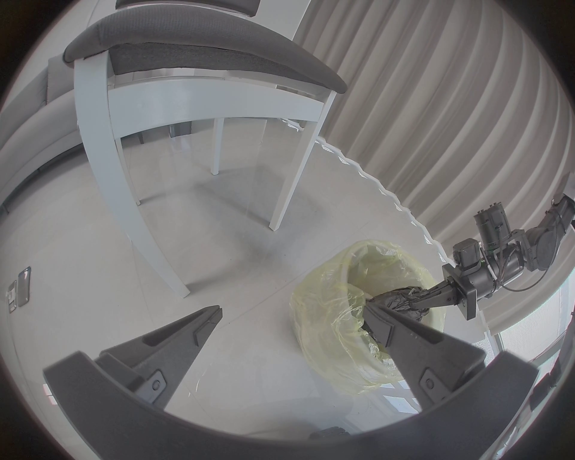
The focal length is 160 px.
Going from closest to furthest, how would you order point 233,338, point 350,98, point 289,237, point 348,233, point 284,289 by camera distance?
point 233,338
point 284,289
point 289,237
point 348,233
point 350,98

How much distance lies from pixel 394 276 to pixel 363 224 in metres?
0.502

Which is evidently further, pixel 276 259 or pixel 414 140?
pixel 414 140

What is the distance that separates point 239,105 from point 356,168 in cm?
138.1

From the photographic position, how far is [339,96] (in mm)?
1113

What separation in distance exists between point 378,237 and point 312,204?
1.240 feet

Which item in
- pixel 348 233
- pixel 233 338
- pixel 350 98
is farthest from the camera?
pixel 350 98

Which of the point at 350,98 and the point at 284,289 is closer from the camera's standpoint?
the point at 284,289

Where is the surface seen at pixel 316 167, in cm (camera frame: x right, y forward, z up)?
(18.7, 97.8, 41.6)

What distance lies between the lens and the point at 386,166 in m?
1.119

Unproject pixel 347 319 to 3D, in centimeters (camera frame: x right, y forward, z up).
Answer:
(7.0, 16.1, -10.6)

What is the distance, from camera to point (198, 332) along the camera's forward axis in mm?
66

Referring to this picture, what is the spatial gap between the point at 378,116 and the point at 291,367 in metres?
1.572

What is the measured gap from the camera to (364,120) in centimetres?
103.4

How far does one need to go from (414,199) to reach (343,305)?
1.297 meters

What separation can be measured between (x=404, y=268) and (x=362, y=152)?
1.288m

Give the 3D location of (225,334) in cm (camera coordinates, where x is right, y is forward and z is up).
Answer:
(-14.1, 29.2, -23.6)

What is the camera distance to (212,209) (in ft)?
1.639

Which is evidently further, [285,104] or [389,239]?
[389,239]

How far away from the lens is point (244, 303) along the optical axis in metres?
0.353

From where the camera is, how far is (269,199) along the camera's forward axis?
626 mm

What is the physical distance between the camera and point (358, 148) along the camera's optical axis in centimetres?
119.8

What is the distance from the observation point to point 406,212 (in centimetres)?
108.5
